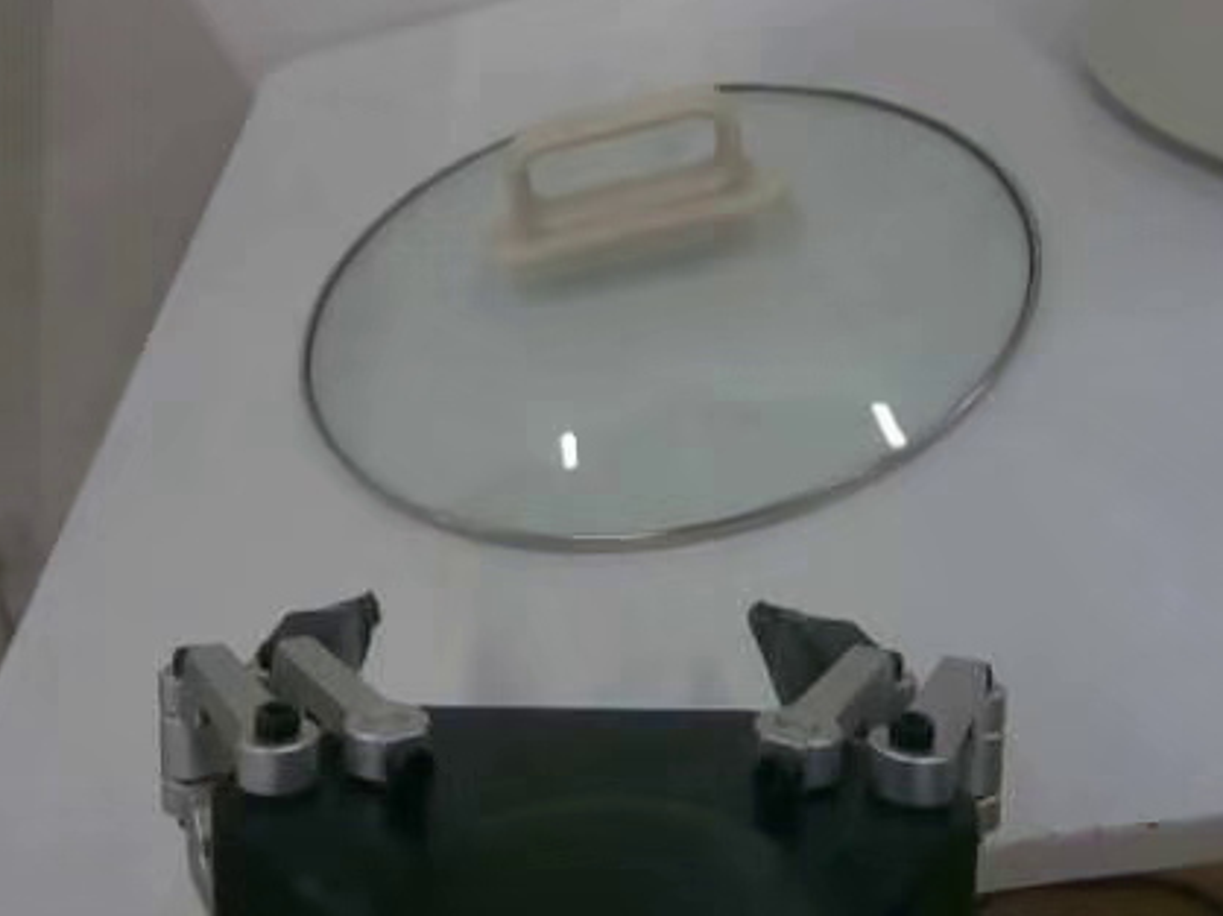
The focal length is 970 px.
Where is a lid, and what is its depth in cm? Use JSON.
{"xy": [686, 308], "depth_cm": 35.7}
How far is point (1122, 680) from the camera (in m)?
0.222
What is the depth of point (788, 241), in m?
0.371
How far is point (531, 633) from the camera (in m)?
0.274
